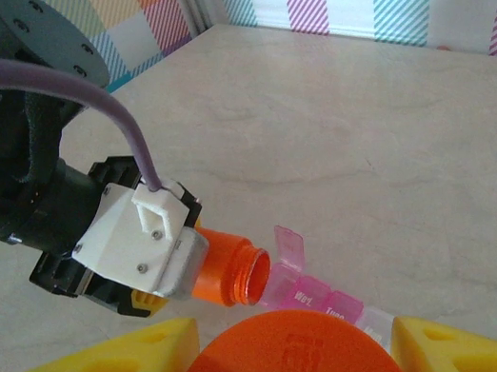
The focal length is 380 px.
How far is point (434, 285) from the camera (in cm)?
30.0
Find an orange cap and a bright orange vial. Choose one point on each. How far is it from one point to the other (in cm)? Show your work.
Orange cap: at (297, 358), depth ~ 7.2 cm
Bright orange vial: at (223, 268), depth ~ 24.2 cm
Offset across the image ~ 4.4 cm
Depth offset = 24.2 - 7.2 = 17.0 cm
Distance = sqrt(offset across the image**2 + depth offset**2) = sqrt(4.4**2 + 17.0**2) = 17.6 cm
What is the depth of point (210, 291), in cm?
24.7
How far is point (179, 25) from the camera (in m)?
0.824
